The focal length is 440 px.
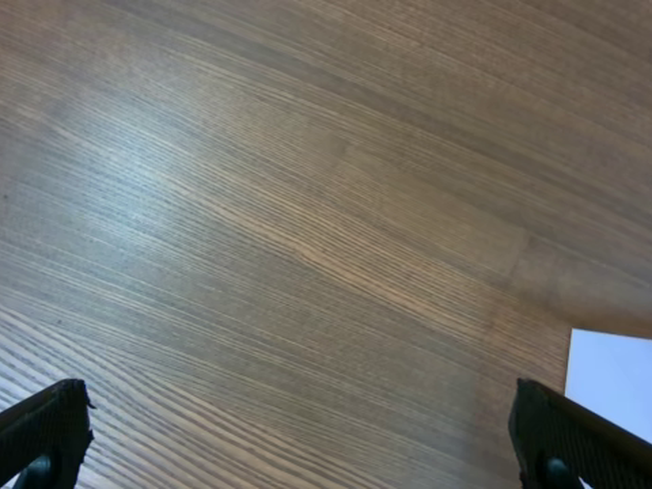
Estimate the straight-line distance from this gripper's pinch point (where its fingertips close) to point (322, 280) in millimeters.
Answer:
234

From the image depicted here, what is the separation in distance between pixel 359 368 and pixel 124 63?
0.946 ft

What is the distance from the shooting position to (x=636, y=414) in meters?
0.28

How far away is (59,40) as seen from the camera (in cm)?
31.7

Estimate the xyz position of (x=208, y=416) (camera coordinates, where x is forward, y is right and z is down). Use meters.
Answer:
(0.307, -0.084, 0.122)

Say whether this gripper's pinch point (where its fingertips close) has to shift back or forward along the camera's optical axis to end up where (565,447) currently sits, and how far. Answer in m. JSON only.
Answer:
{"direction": "back", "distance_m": 0.017}

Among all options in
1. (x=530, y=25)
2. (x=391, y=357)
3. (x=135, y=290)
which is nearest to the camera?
(x=135, y=290)

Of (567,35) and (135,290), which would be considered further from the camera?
(567,35)

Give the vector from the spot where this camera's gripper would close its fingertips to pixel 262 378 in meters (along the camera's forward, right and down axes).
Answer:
(0.220, -0.040, 0.062)

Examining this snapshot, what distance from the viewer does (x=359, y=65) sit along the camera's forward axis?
351 mm

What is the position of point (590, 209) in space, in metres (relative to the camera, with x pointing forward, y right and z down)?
(0.369, 0.215, -0.028)

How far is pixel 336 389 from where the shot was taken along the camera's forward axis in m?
0.32

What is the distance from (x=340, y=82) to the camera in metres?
0.35

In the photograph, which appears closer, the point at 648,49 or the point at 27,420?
the point at 27,420

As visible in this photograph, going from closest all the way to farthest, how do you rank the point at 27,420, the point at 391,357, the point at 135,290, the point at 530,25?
the point at 27,420
the point at 135,290
the point at 391,357
the point at 530,25

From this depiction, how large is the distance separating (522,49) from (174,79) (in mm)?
285

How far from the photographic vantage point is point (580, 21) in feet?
1.27

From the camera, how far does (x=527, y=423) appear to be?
90 millimetres

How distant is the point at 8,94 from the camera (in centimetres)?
30.7

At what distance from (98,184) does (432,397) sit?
0.29 meters

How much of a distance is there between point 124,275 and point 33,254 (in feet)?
0.21

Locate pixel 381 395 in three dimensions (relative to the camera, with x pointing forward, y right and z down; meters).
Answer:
(0.327, 0.040, 0.112)

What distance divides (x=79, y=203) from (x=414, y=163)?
252 mm

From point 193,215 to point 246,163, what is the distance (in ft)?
0.18

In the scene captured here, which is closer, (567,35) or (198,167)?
(198,167)

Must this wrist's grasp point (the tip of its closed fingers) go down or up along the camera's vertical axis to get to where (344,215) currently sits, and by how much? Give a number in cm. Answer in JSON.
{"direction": "up", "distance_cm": 5.6}

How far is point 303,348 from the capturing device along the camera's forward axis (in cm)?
32.2
